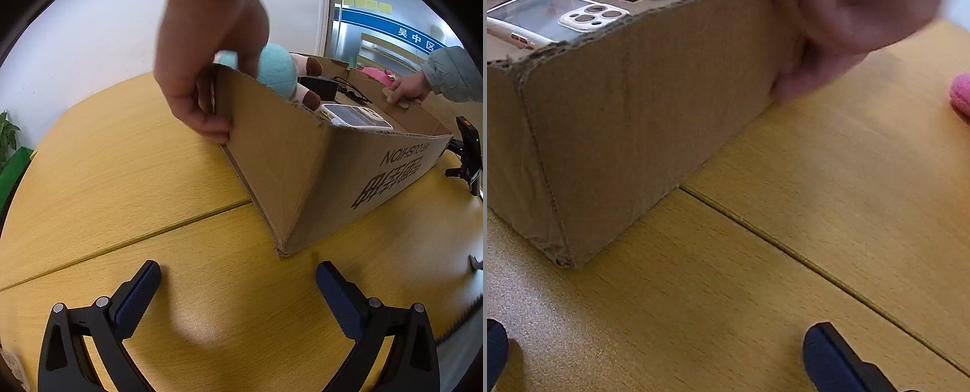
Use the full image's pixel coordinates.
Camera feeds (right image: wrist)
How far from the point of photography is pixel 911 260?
145mm

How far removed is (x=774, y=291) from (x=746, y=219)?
0.105 ft

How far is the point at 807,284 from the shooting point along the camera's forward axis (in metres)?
0.130

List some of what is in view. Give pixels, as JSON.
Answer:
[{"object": "clear case", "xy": [552, 20]}]

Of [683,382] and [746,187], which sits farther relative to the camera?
[746,187]

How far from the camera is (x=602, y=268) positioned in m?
0.121

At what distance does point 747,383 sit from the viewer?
10.4 cm

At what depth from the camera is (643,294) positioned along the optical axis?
0.117 m

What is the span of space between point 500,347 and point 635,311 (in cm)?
4.9

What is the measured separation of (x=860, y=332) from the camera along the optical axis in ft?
0.396

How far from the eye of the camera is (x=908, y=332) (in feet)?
0.405

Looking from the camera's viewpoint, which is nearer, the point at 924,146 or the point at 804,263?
the point at 804,263

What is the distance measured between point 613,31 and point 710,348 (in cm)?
9.9

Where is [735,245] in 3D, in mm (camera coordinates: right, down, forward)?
(3, 19, 136)

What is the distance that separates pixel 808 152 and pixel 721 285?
0.287 ft

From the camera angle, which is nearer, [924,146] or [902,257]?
[902,257]

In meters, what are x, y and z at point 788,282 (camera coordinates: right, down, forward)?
(0.023, 0.032, 0.130)

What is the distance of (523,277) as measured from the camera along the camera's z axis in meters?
0.112
